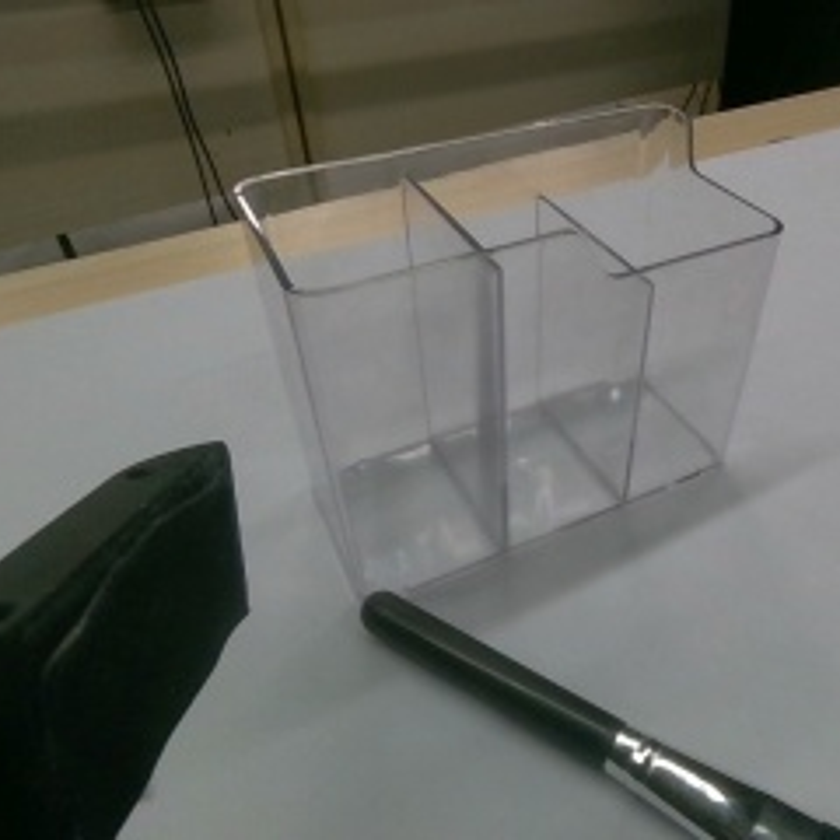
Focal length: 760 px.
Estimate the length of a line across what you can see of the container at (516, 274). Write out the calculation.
Actual span: about 11.2 cm
Edge pixels: (487, 135), (587, 517)
Apparent span = sqrt((587 - 487)^2 + (517 - 135)^2) = 395 px
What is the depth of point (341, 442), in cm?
17.0
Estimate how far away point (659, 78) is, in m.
1.76
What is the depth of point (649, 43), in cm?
168.5
